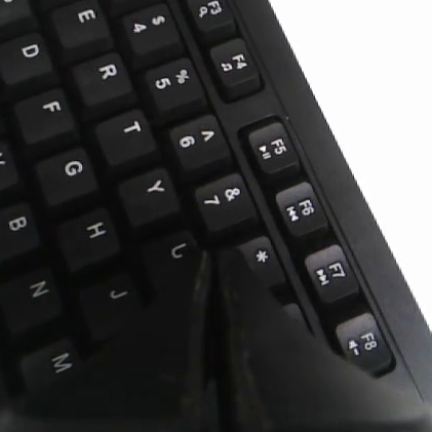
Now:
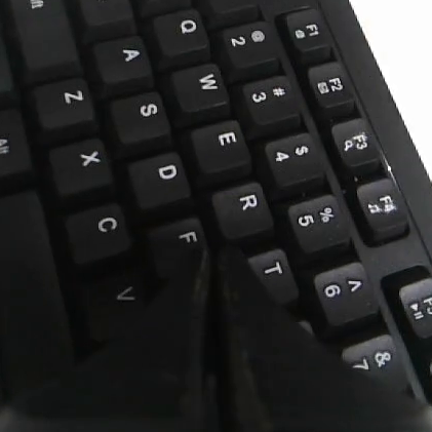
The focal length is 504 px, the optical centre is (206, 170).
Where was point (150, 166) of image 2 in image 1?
[14, 47]
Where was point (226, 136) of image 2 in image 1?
[86, 14]
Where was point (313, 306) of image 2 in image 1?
[170, 156]
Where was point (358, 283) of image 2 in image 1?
[211, 133]
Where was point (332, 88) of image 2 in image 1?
out of view
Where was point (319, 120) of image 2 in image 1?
out of view
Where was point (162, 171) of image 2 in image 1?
[26, 51]
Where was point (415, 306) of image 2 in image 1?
[263, 147]
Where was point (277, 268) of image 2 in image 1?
[136, 126]
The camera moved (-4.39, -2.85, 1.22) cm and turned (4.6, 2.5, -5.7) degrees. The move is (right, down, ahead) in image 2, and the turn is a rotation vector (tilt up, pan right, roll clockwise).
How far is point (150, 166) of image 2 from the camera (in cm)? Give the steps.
Match in image 1: (14, 47)
Lens distortion: small
With the camera's turn undone = (14, 47) rotated by (-4.6, -2.5, 5.7) degrees = (3, 68)
Parallax in x = 3 - 150 = -147 px
Pixels from centre = 3 - 206 = -203 px
Depth = (focal length * move right - pixels from centre * move ahead) / parallax = (504 * (-4.39) - (-203) * 1.22) / (-147) = (-2212.56 - (-247.66)) / (-147) = -1964.9 / (-147) = 13.4 cm
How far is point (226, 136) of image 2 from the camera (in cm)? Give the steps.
Match in image 1: (86, 14)
Lens distortion: small
With the camera's turn undone = (86, 14) rotated by (-4.6, -2.5, 5.7) degrees = (79, 44)
Parallax in x = 79 - 226 = -147 px
Pixels from centre = 79 - 206 = -127 px
Depth = (focal length * move right - pixels from centre * move ahead) / parallax = (504 * (-4.39) - (-127) * 1.22) / (-147) = (-2212.56 - (-154.94)) / (-147) = -2057.62 / (-147) = 14.0 cm
